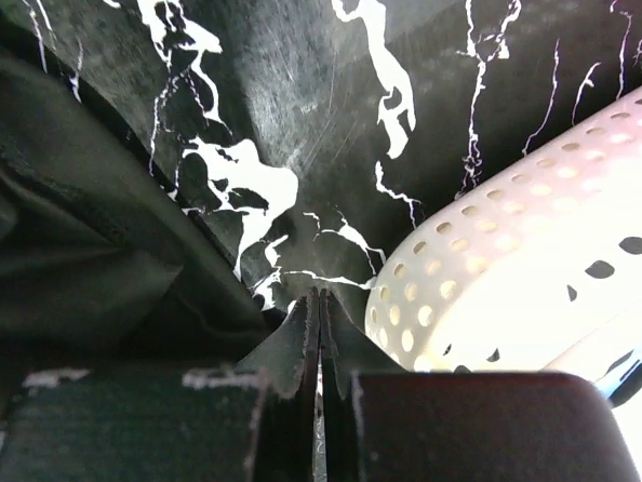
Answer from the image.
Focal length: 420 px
Operator: What's the distance from my viewpoint to the point at [440, 96]?
Robot: 0.142 m.
Operator: Work out how much farther the white perforated plastic basket at [515, 262] lies from the camera than the point at [21, 407] does.
Robot: 0.091 m.
Operator: Which is nearer in depth, the point at [351, 332] or the point at [149, 248]?
Robot: The point at [351, 332].
Operator: depth check: the black soft cloth t-shirt at [71, 262] vs the point at [428, 95], which is farther
Robot: The point at [428, 95].
